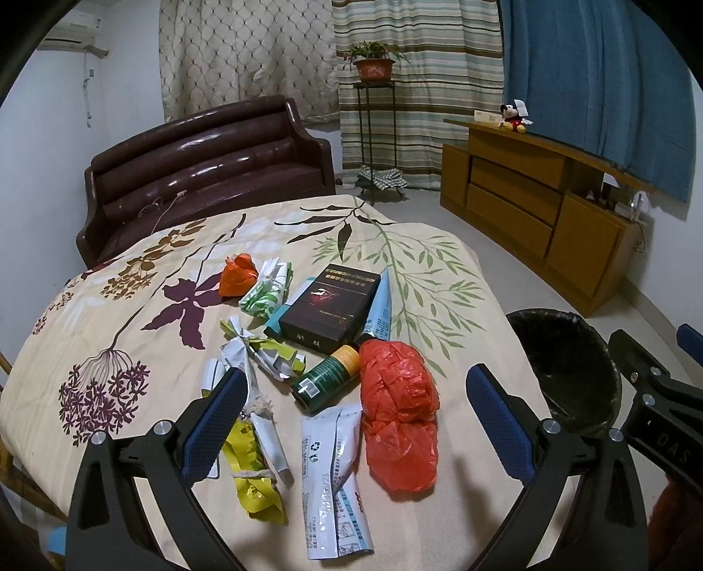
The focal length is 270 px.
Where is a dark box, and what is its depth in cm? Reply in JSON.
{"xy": [325, 318], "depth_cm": 20.9}
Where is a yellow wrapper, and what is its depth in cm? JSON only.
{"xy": [259, 498], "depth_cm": 11.2}
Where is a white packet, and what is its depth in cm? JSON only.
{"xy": [328, 458], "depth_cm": 12.3}
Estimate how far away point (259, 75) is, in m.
1.601
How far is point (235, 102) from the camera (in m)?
1.637
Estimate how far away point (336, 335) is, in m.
0.195
